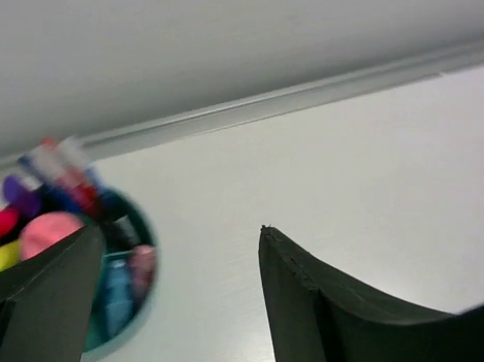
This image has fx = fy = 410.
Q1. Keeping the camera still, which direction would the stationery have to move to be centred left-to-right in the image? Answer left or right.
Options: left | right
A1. right

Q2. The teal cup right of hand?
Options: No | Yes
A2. No

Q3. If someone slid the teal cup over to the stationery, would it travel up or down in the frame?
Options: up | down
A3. up

